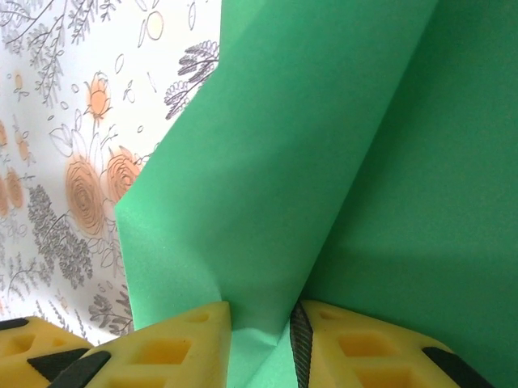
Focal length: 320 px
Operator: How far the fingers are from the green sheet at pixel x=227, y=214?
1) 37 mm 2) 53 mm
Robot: 1
